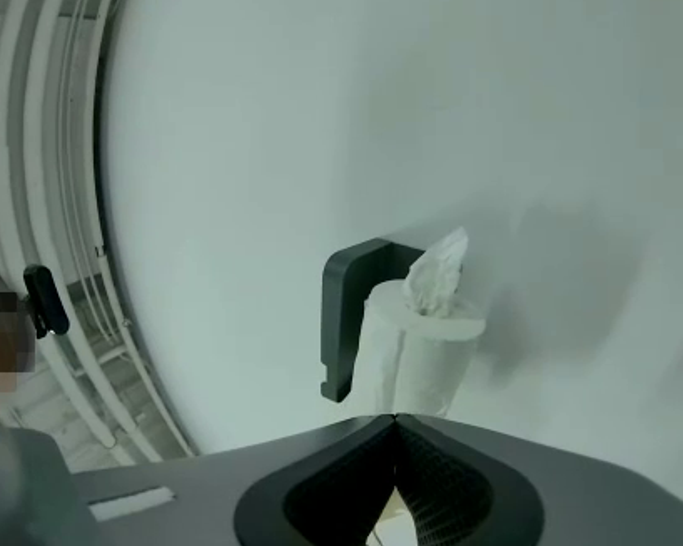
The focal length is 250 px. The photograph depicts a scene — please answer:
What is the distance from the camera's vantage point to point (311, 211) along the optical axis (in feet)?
0.930

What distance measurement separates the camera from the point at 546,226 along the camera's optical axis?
165 millimetres

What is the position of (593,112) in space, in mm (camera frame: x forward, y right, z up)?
(117, 188, 133)

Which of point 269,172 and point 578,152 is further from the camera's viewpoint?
point 269,172

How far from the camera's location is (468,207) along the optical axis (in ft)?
0.649

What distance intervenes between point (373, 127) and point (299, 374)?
1.190 ft

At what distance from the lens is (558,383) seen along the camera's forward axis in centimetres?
19.5

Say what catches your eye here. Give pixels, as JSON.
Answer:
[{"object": "roll", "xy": [421, 349]}]

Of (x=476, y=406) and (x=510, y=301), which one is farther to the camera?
(x=476, y=406)

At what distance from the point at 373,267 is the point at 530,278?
14.4 cm

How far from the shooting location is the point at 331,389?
0.825 ft

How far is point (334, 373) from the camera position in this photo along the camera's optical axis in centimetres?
24.2

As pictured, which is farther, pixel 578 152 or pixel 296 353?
pixel 296 353

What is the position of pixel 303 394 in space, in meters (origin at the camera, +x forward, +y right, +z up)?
(0.415, -0.072, -0.208)

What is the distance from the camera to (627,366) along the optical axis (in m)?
0.145

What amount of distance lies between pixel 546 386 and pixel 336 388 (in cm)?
23.4

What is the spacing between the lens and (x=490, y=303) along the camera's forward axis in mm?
213

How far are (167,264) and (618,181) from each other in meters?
0.704
